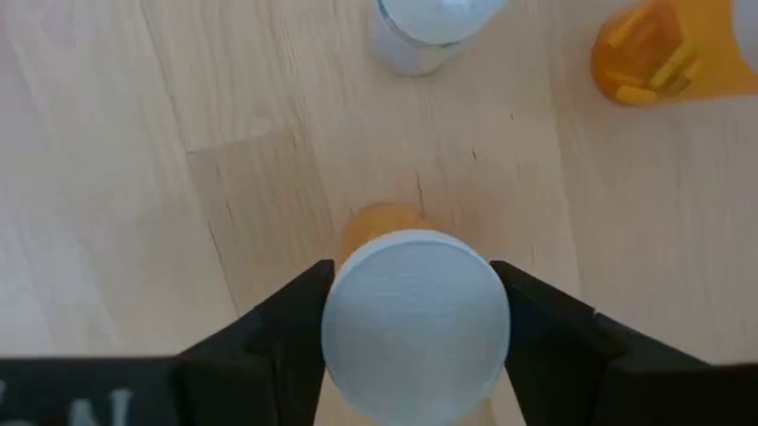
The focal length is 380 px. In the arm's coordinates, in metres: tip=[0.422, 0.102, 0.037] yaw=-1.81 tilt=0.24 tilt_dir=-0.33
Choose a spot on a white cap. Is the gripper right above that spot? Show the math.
White cap: at (417, 321)
Where the gripper would land: (413, 277)
Gap right in the picture ≈ -0.003 m
Gap up in the picture ≈ -0.002 m
Picture right, in the arm's axes = (cos(yaw), sin(yaw)) = (cos(-1.81), sin(-1.81)) = (-0.237, -0.972)
Picture up, in the arm's axes = (-sin(yaw), cos(yaw)) = (0.972, -0.237)
Move = gap right · picture right + gap up · picture up = -0.003 · (-0.237, -0.972) + (-0.002) · (0.972, -0.237) = (-0.001, 0.003) m
Target = tip + move = (0.422, 0.102) + (-0.001, 0.003) = (0.421, 0.105) m
Distance to move = √((-0.001)² + 0.003²) = 0.003 m
Lined up (within 0.02 m)? 0.003 < 0.02, so yes
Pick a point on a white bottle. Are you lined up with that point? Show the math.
White bottle: at (422, 28)
Where the gripper would land: (413, 277)
Gap right in the picture ≈ 0.001 m
Gap up in the picture ≈ 0.065 m
Picture right, in the arm's axes = (cos(yaw), sin(yaw)) = (cos(-1.81), sin(-1.81)) = (-0.237, -0.972)
Picture up, in the arm's axes = (-sin(yaw), cos(yaw)) = (0.972, -0.237)
Move = gap right · picture right + gap up · picture up = 0.001 · (-0.237, -0.972) + 0.065 · (0.972, -0.237) = (0.063, -0.016) m
Target = tip + move = (0.422, 0.102) + (0.063, -0.016) = (0.485, 0.086) m
Distance to move = √(0.063² + (-0.016)²) = 0.065 m
Lined up (within 0.02 m)? 0.065 ≥ 0.02, so no
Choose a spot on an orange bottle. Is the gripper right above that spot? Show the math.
Orange bottle: at (675, 52)
Where the gripper would land: (413, 277)
Gap right in the picture ≈ 0.084 m
Gap up in the picture ≈ 0.067 m
Picture right, in the arm's axes = (cos(yaw), sin(yaw)) = (cos(-1.81), sin(-1.81)) = (-0.237, -0.972)
Picture up, in the arm's axes = (-sin(yaw), cos(yaw)) = (0.972, -0.237)
Move = gap right · picture right + gap up · picture up = 0.084 · (-0.237, -0.972) + 0.067 · (0.972, -0.237) = (0.045, -0.098) m
Target = tip + move = (0.422, 0.102) + (0.045, -0.098) = (0.467, 0.004) m
Distance to move = √(0.045² + (-0.098)²) = 0.108 m
Lined up (within 0.02 m)? 0.108 ≥ 0.02, so no
